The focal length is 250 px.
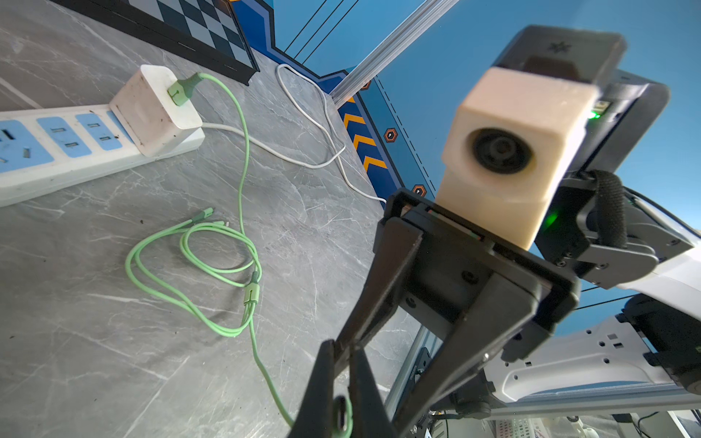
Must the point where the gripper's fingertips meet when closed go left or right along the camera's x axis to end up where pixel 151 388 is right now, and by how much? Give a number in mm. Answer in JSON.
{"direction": "left", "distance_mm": 151}

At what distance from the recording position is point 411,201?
15.5 cm

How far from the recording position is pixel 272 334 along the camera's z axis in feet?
0.96

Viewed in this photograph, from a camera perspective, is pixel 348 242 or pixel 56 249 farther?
pixel 348 242

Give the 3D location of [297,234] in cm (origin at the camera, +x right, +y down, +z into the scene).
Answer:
(-7.5, 3.0, 40.1)

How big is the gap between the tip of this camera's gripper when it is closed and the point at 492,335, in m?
0.06

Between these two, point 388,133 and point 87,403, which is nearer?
point 87,403

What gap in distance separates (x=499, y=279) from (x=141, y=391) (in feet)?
0.85

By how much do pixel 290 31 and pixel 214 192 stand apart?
1.569 feet

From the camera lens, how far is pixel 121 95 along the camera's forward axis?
0.705ft

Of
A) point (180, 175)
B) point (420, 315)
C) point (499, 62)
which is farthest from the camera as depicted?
point (180, 175)

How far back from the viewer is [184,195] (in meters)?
0.28

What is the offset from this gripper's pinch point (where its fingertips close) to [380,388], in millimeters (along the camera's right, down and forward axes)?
(63, 222, 315)

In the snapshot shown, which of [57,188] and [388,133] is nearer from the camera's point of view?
[57,188]

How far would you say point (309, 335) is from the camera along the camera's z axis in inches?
13.26

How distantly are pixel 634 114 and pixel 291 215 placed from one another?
1.227ft

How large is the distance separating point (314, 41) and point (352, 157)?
299 mm

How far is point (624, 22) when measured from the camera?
54.9 centimetres

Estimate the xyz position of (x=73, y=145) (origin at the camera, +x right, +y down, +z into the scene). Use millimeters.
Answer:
(-214, -52, 194)

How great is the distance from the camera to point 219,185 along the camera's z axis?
1.059ft

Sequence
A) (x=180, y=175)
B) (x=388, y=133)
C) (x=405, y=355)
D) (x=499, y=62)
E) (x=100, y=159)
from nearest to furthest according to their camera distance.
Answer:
(x=499, y=62), (x=100, y=159), (x=180, y=175), (x=405, y=355), (x=388, y=133)

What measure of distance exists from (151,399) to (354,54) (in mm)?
837

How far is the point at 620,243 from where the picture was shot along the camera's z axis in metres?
0.17

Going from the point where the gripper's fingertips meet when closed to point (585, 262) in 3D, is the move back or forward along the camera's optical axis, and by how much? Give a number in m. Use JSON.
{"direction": "forward", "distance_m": 0.079}

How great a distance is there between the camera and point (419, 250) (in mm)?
143

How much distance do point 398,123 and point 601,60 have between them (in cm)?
76.0

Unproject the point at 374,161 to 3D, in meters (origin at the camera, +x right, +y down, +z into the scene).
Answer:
(0.106, -0.170, 0.834)
